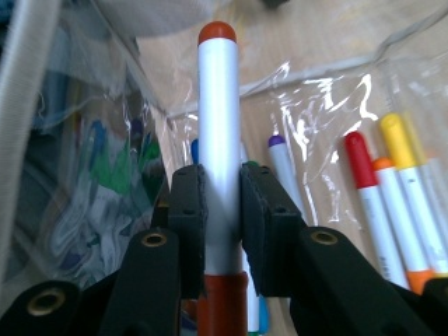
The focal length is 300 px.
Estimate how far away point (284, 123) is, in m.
0.27
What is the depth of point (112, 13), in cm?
11.5
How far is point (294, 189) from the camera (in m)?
0.25
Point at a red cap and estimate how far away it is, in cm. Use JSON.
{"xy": [360, 161], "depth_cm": 24.3}
